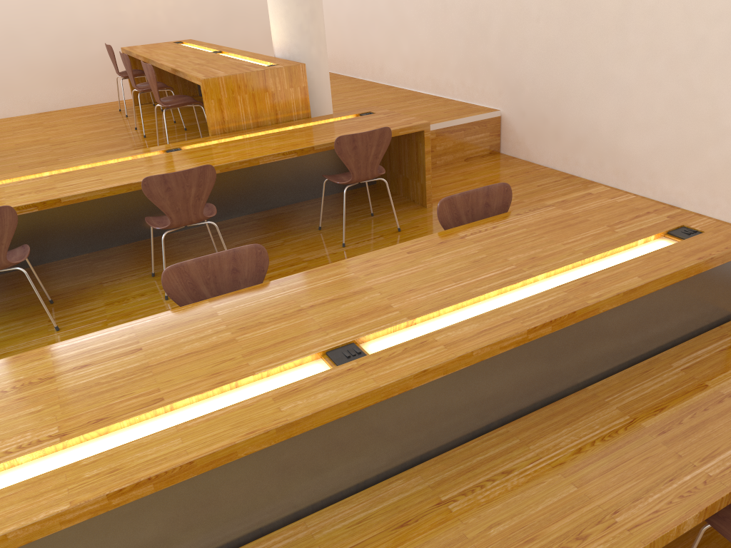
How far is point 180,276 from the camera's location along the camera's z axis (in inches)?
87.0

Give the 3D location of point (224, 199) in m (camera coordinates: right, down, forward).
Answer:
(-1.01, -0.53, 4.51)

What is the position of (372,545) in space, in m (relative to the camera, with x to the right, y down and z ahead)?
(0.02, 0.67, 1.56)

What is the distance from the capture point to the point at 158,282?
3.70 meters

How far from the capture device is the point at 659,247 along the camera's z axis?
2292mm

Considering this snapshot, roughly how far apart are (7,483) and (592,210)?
7.32 feet

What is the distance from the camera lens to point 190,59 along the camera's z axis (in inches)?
207

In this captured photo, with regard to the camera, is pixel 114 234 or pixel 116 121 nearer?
pixel 114 234

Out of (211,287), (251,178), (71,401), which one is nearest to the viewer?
(71,401)

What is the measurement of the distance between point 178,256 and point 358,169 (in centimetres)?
127

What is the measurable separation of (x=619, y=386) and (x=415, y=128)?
2.59 m

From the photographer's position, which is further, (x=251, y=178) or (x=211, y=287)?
(x=251, y=178)

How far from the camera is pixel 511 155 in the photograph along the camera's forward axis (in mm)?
5515

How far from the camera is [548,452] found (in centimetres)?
181

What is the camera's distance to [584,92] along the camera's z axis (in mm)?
4617

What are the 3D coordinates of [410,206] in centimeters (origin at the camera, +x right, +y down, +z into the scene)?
(33, -48, 455)

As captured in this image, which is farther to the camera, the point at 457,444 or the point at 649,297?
the point at 649,297

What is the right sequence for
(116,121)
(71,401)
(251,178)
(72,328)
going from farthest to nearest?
1. (116,121)
2. (251,178)
3. (72,328)
4. (71,401)

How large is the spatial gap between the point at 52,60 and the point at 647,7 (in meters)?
5.99

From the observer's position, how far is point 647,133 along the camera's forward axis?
13.9 feet

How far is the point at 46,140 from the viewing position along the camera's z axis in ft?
18.6

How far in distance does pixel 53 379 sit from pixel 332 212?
2.94 metres

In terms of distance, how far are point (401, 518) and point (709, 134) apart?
3335 mm
